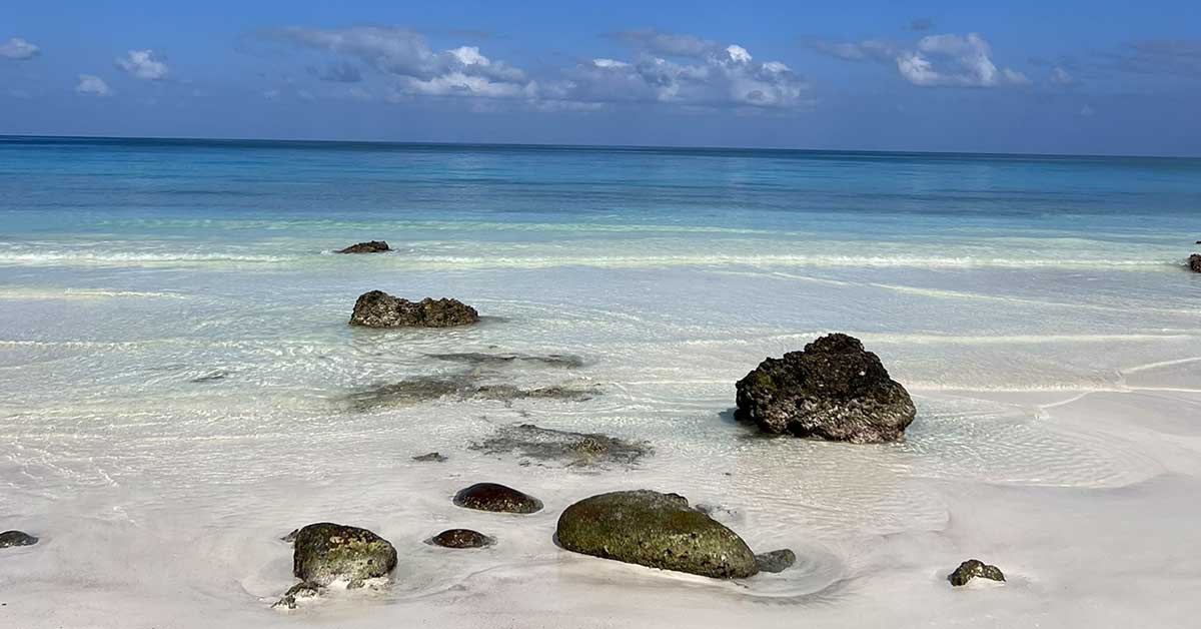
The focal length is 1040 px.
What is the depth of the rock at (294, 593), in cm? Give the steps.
Edge pixels: (273, 607), (317, 585)
True span ~ 25.3 cm
Span in the image = sqrt((317 - 273)**2 + (607 - 585)**2) = 49 px
Distance = focal length * true span / span in the image = 1040 * 25.3 / 49 = 537.0 cm
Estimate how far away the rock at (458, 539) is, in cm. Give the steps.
Edge pixels: (429, 541), (495, 541)
True span ~ 39.0 cm
Span in the image = 495 - 429 = 66 px
Distance = focal length * true span / span in the image = 1040 * 39.0 / 66 = 614.5 cm
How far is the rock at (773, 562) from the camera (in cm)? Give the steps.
Edge pixels: (756, 565), (796, 557)
True span ~ 23.5 cm
Span in the image = sqrt((796 - 756)**2 + (565 - 557)**2) = 41 px
Distance = focal length * true span / span in the image = 1040 * 23.5 / 41 = 596.1 cm
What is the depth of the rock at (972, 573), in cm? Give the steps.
Edge pixels: (946, 578), (1003, 572)
True span ~ 31.6 cm
Span in the image = sqrt((1003 - 946)**2 + (578 - 572)**2) = 57 px
Distance = focal length * true span / span in the image = 1040 * 31.6 / 57 = 576.6 cm
